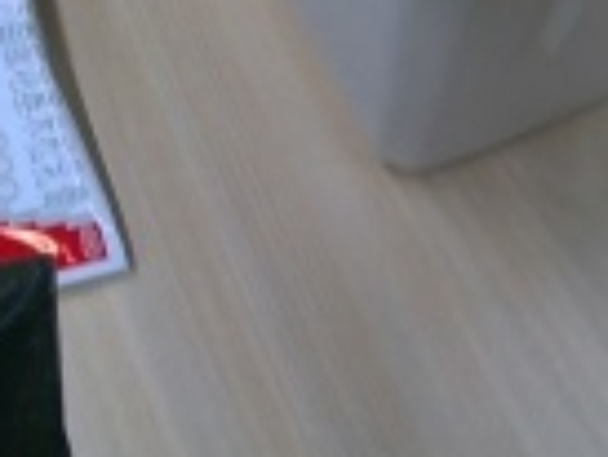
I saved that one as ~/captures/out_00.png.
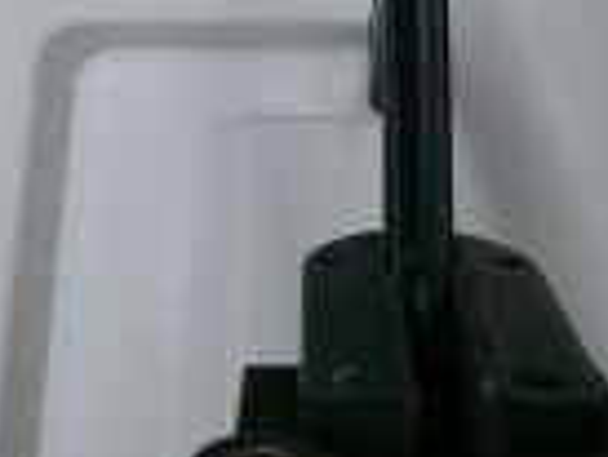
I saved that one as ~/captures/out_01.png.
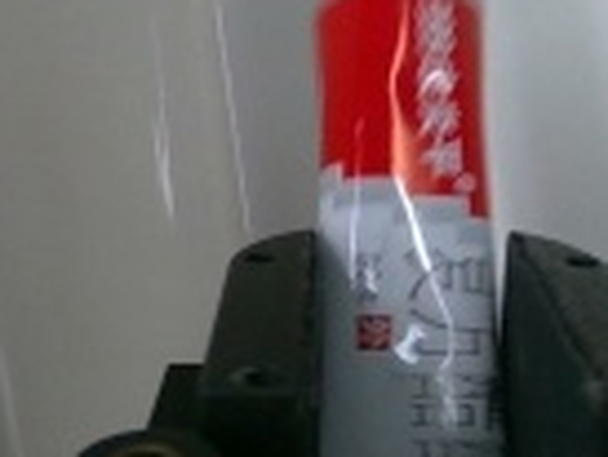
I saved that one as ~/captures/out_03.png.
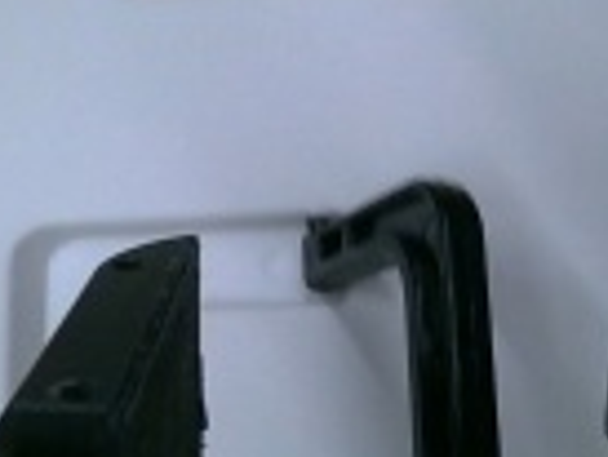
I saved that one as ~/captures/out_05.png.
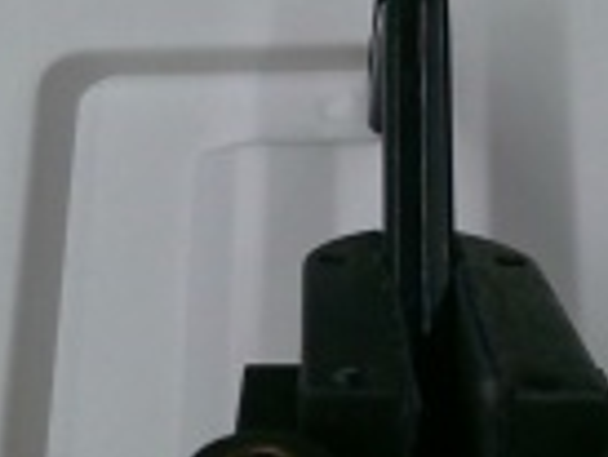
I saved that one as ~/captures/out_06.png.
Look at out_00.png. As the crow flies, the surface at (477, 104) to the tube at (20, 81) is 11.8 cm.
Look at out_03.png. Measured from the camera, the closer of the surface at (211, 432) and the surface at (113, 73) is the surface at (211, 432).
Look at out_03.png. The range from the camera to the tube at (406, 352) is 8.6 cm.
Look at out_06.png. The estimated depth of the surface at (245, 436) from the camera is 7.3 cm.
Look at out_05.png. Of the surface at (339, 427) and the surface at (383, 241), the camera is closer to the surface at (383, 241).
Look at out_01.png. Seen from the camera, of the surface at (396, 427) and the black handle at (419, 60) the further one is the black handle at (419, 60).
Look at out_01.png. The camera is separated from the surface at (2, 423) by 11.7 cm.
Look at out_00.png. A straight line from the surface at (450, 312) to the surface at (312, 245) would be 4.0 cm long.
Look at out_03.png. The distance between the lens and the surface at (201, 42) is 20.5 cm.
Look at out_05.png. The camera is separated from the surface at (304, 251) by 17.0 cm.
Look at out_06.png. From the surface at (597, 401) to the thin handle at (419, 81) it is 3.9 cm.
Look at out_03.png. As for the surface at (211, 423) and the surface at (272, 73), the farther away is the surface at (272, 73).
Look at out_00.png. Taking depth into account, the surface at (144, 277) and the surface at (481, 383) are 9.1 cm apart.
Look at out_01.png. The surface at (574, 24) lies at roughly 14.4 cm from the camera.
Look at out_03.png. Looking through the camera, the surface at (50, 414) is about 19.7 cm away.
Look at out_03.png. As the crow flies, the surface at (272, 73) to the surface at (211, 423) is 13.7 cm.
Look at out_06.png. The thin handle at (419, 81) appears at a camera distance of 9.7 cm.
